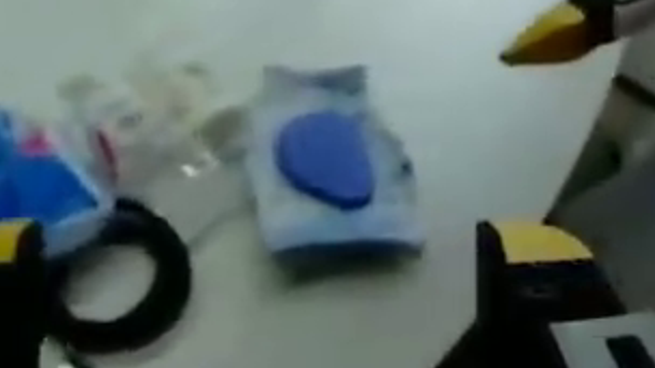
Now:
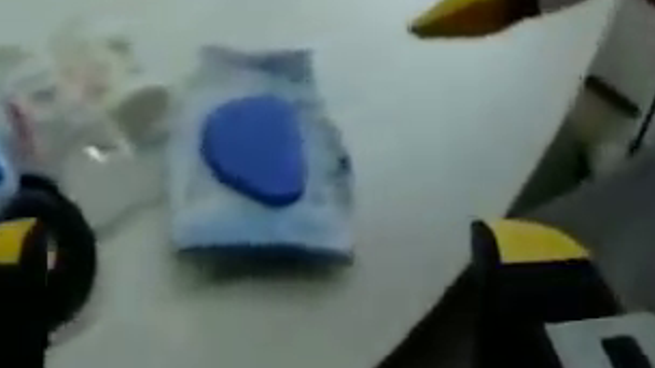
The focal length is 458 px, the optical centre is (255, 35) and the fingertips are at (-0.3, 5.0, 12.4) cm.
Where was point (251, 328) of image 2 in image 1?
[336, 320]
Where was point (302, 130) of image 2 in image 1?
[366, 140]
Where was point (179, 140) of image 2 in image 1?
[256, 155]
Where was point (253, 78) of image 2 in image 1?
[315, 95]
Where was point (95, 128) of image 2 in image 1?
[181, 148]
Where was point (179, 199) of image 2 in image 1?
[264, 207]
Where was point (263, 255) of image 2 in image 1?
[344, 252]
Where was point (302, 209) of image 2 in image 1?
[374, 209]
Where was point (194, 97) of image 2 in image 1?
[263, 115]
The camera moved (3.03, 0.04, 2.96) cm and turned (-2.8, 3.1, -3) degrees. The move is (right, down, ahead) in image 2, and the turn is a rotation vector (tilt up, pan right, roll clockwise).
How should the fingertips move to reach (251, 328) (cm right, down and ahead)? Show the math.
In image 1: (336, 320)
Lens distortion: too large to triangulate
Depth by eye ≈ 21.6 cm
Right of the camera ≈ -0.2 cm
Down from the camera ≈ 16.2 cm
From the fingertips = (right, down, depth) − fingertips = (-0.2, 16.2, 21.6) − (-0.3, 5.0, 12.4) = (0.1, 11.2, 9.2) cm
Is that point where the fingertips would close? no
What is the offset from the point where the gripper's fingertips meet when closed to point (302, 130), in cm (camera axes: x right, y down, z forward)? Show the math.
In image 1: (366, 140)
Lens distortion: too large to triangulate
Depth by eye ≈ 35.4 cm
Right of the camera ≈ 3.7 cm
Down from the camera ≈ 7.5 cm
From the fingertips = (right, down, depth) − fingertips = (3.7, 7.5, 35.4) − (-0.3, 5.0, 12.4) = (4.0, 2.5, 23.0) cm
Is that point where the fingertips would close? no
